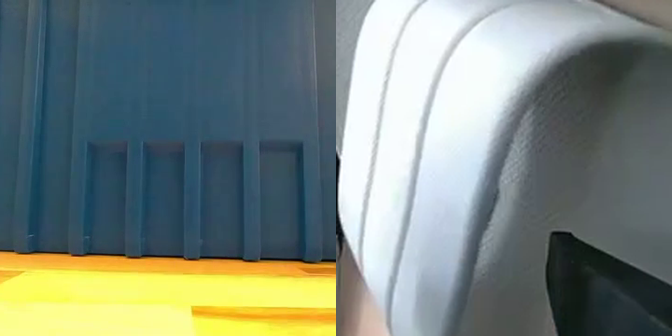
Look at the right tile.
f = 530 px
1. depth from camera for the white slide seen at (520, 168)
about 10.4 cm
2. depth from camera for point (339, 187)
about 15.5 cm
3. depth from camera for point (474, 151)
about 10.2 cm
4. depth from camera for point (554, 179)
about 11.0 cm
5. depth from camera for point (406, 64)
about 11.9 cm
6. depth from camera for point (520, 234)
about 11.2 cm
